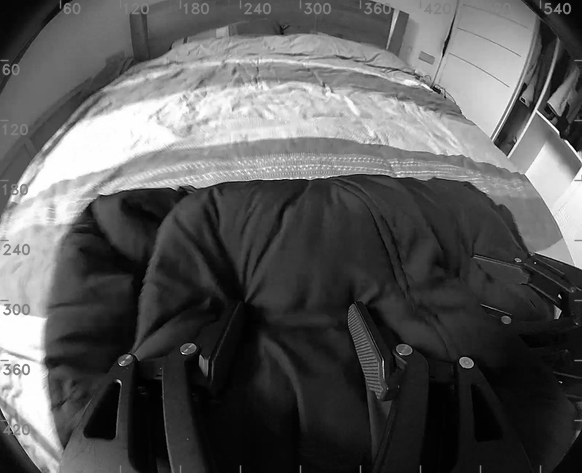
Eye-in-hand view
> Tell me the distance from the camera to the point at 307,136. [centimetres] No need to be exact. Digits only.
33
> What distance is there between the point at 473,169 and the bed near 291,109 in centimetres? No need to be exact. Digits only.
41
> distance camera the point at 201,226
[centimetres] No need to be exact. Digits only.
12
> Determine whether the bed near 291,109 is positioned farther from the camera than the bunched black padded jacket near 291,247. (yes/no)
Yes.
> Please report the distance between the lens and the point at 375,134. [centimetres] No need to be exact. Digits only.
36
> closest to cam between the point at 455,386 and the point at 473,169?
point at 455,386
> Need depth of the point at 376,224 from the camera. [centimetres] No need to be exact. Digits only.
13
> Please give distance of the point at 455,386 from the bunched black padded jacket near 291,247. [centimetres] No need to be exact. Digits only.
11
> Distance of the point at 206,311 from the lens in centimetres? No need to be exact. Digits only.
10
